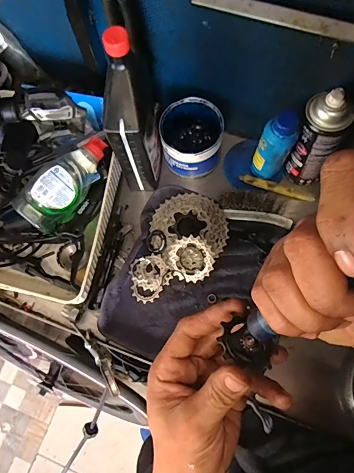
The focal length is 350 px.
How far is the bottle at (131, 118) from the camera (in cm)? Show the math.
Opposite edges: (123, 26), (133, 191)
Physical size ≈ 24.0 cm
Size in pixels = sqrt((133 - 123)^2 + (191 - 26)^2) = 165 px
Depth = focal length * physical size / size in pixels = 350 * 24.0 / 165 = 50.9 cm
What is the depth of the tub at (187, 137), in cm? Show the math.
Opposite edges: (191, 96), (191, 178)
Physical size ≈ 13.9 cm
Size in pixels = 178 - 96 = 82 px
Depth = focal length * physical size / size in pixels = 350 * 13.9 / 82 = 59.3 cm
